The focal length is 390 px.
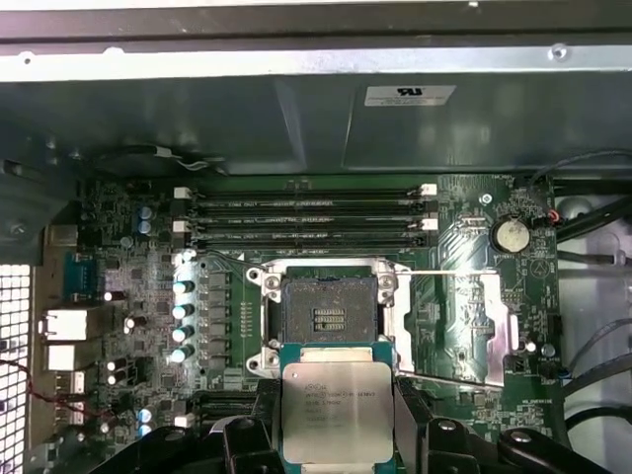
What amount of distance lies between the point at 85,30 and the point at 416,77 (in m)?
0.09

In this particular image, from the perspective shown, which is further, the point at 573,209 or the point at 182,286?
the point at 573,209

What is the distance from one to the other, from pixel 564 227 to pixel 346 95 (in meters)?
0.20

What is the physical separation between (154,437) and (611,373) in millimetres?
210

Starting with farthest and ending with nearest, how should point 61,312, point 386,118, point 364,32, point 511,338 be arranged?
point 61,312
point 511,338
point 386,118
point 364,32

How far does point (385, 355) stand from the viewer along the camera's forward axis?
15.6cm

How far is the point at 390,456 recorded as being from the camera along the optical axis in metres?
0.15

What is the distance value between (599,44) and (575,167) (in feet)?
0.54

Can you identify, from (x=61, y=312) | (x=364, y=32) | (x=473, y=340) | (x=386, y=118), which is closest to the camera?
(x=364, y=32)

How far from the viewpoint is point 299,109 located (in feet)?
0.49

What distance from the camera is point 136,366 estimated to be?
0.786 feet

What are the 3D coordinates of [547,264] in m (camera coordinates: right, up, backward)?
(0.146, -0.014, -0.243)

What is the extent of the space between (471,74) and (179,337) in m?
0.21

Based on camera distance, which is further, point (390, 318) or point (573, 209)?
point (573, 209)

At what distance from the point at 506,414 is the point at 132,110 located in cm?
26.0

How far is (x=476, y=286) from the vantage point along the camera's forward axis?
0.24 metres

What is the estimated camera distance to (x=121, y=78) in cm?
10.2

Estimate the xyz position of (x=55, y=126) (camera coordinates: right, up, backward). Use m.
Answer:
(-0.107, 0.047, -0.160)

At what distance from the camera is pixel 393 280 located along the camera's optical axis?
237 millimetres

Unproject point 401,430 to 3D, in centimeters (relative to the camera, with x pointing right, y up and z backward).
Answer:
(3.1, -6.6, -13.6)

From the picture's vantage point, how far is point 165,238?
24.9cm

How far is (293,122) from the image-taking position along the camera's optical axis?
0.17m
